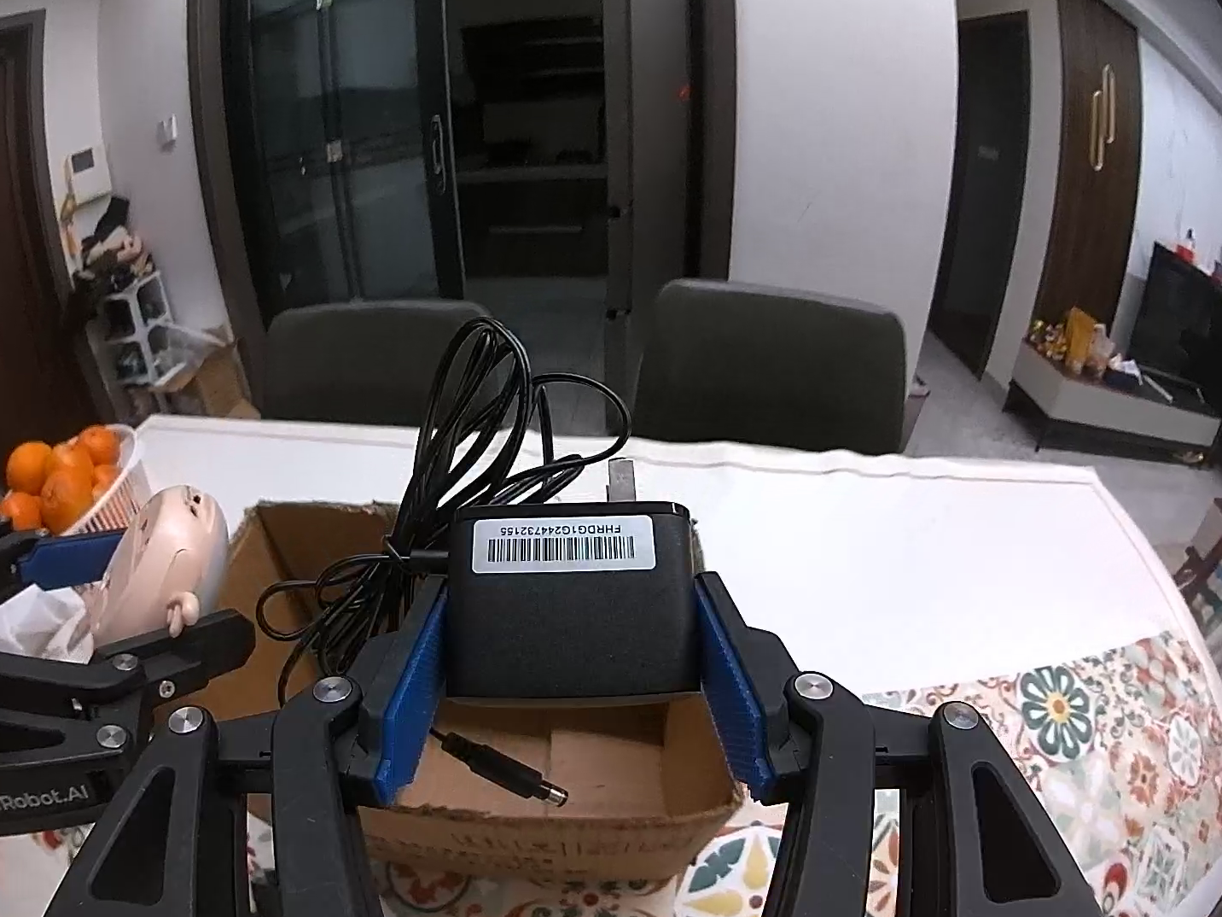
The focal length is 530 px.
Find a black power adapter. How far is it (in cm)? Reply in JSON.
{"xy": [568, 604], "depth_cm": 9.8}
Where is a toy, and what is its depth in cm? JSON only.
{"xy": [170, 562], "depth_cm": 11.5}
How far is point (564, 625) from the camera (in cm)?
9.6
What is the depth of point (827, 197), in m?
1.060
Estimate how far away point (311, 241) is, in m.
1.426
